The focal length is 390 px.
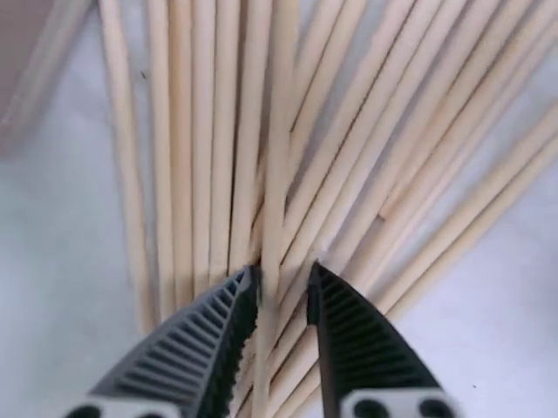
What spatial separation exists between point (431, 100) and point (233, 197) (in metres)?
0.062

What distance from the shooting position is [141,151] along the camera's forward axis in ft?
0.381

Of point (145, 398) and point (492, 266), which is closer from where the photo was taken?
point (145, 398)

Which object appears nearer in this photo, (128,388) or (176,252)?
(128,388)

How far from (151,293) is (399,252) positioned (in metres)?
0.084

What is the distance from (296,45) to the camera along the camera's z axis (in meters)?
0.102

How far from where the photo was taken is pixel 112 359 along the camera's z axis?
14.6cm

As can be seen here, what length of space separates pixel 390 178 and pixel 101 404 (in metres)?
0.089

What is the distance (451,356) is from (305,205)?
0.078 meters

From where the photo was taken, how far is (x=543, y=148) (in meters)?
0.110

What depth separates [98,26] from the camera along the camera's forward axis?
10.4 cm

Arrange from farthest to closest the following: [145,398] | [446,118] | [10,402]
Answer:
[10,402] > [446,118] > [145,398]

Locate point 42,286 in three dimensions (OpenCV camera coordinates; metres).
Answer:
(-0.081, 0.026, 0.134)

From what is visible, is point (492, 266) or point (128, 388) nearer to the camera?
point (128, 388)

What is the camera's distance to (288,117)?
107mm

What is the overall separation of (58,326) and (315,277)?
0.095 meters

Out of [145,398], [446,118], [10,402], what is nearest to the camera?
[145,398]

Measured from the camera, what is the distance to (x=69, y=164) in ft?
0.387

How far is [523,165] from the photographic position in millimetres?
112

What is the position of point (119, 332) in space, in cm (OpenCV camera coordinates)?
(-5.7, 4.3, 14.1)

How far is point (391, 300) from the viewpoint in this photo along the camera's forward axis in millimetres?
130

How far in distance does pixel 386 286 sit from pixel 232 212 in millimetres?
56

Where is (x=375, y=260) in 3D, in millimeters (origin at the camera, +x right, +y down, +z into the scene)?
(30, 16, 123)
